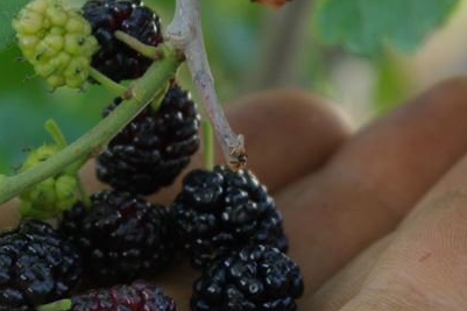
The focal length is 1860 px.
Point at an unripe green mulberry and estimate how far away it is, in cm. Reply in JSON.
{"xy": [55, 42], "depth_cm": 30.4}
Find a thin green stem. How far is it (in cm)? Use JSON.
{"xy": [40, 169], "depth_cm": 30.0}
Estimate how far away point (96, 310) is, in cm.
32.8
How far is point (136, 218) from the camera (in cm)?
35.5
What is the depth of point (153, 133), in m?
0.36
